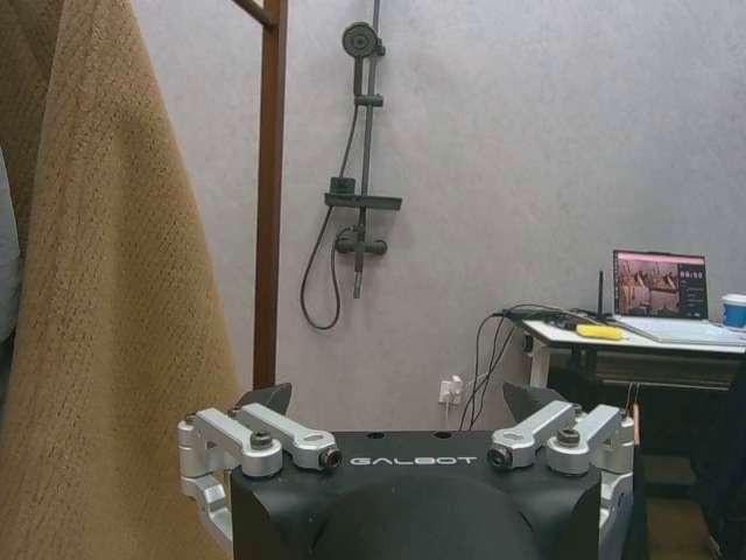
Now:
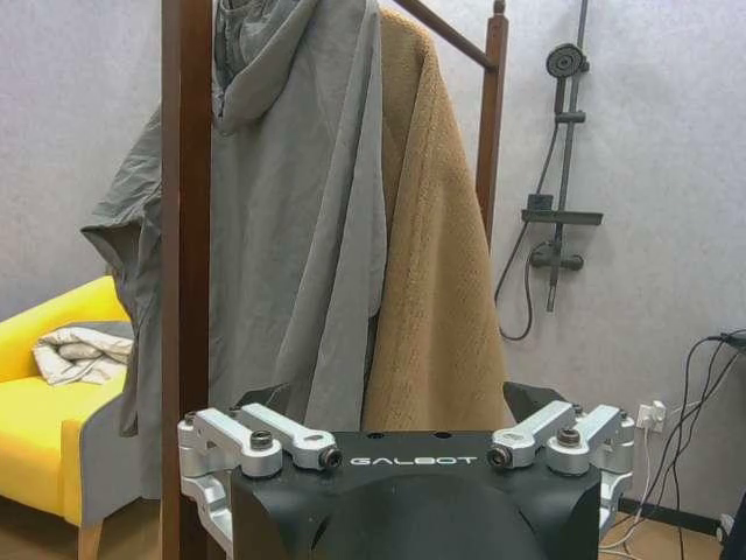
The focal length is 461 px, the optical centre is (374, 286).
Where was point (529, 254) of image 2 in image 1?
[335, 240]
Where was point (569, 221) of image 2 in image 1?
[371, 205]
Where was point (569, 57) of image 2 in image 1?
[364, 37]
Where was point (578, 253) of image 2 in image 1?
[382, 238]
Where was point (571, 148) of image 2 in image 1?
[371, 132]
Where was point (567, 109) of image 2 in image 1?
[365, 91]
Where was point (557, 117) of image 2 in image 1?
[357, 99]
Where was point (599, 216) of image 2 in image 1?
[399, 201]
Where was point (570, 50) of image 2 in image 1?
[365, 30]
